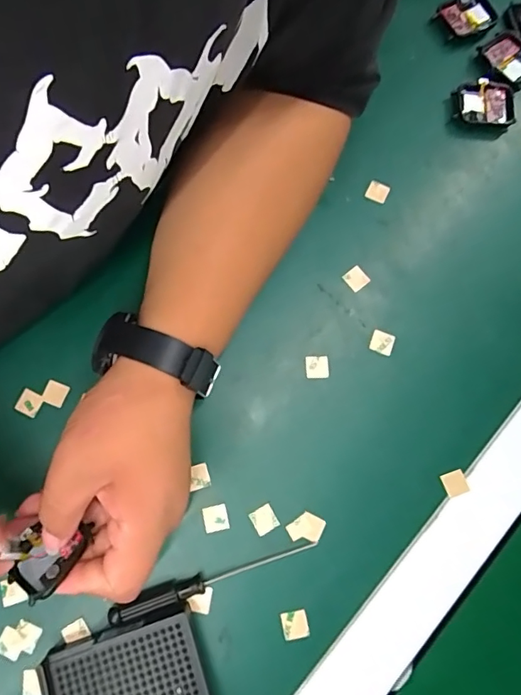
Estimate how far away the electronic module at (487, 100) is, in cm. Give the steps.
Opposite edges: (452, 103), (514, 103)
Physical span across the line of sight ≈ 4.9 cm
Span in pixels = 514 - 452 = 62 px
Focal length ≈ 500 px
Depth = focal length * physical span / span in pixels = 500 * 4.9 / 62 = 39.5 cm
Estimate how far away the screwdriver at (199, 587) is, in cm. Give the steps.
Opposite edges: (109, 626), (304, 541)
Physical span across the line of sight ≈ 13.2 cm
Span in pixels = sqrt((304 - 109)^2 + (626 - 541)^2) = 213 px
Depth = focal length * physical span / span in pixels = 500 * 13.2 / 213 = 31.0 cm
